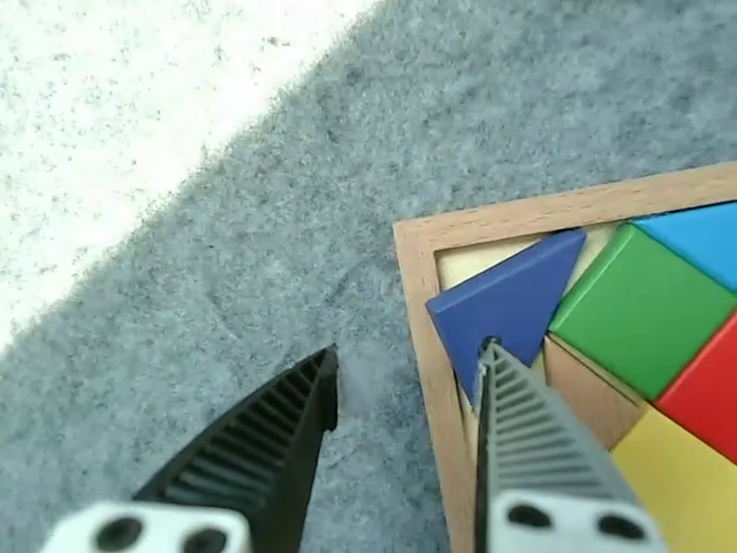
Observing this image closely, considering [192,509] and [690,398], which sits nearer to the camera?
[192,509]

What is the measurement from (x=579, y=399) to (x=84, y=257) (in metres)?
0.158

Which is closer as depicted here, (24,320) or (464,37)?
(464,37)

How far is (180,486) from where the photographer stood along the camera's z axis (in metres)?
0.083

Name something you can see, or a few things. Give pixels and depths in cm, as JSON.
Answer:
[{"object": "dark blue triangle", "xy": [513, 304], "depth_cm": 14.1}]

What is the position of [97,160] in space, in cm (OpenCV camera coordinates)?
(-8.4, -3.7, 16.3)

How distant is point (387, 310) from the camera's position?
6.22 inches

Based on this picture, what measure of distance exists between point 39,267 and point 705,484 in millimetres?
212

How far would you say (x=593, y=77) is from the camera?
0.460 feet

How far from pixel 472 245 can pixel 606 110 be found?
5.1 centimetres

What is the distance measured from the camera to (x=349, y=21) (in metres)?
0.146

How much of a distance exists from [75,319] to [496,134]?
0.145m

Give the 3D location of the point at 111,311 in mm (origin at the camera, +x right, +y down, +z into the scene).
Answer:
(-83, 11, 169)

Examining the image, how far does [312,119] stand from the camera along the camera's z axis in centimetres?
15.2

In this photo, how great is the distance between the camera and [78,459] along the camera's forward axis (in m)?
0.179

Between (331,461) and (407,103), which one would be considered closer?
(407,103)

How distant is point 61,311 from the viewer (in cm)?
17.2

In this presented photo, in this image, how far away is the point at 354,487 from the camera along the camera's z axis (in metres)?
0.169
